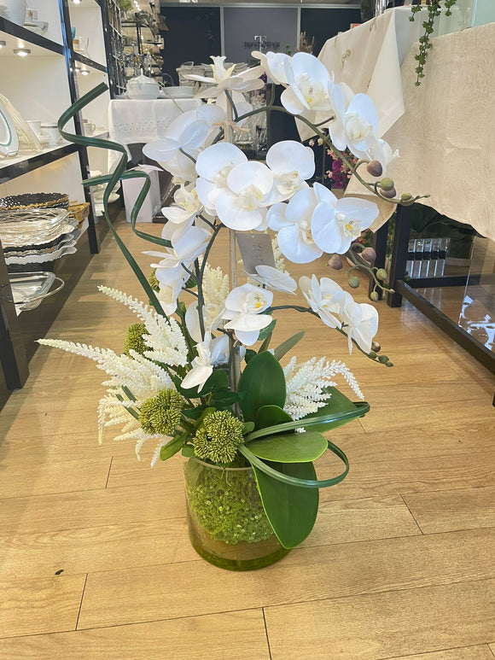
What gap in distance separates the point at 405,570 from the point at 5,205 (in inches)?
72.3

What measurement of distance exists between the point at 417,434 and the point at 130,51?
14.8 ft

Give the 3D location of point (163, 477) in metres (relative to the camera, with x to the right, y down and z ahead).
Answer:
(-0.17, 0.30, 1.13)

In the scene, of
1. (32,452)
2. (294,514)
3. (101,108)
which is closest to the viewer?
(294,514)

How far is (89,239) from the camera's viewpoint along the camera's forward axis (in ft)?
8.96

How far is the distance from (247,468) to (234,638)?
0.79 ft

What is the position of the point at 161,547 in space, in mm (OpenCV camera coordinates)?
(-147, 372, 945)

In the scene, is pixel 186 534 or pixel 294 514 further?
pixel 186 534

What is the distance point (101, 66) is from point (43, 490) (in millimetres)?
2912

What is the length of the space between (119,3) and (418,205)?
10.9 ft

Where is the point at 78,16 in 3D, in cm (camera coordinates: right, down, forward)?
(-102, -190, 335)

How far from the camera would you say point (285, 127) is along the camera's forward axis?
17.0 feet

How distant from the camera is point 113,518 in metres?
1.02

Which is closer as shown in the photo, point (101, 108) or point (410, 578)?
point (410, 578)

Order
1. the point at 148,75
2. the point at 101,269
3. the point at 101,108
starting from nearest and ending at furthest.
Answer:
the point at 101,269 < the point at 101,108 < the point at 148,75

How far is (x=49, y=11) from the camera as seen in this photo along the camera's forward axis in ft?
7.70

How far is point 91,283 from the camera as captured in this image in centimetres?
235

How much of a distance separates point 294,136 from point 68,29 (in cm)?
320

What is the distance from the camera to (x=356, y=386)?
0.78 meters

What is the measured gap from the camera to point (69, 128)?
253 cm

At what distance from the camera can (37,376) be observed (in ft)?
5.11

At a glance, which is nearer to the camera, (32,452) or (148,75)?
(32,452)

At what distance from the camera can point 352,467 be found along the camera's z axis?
114 centimetres
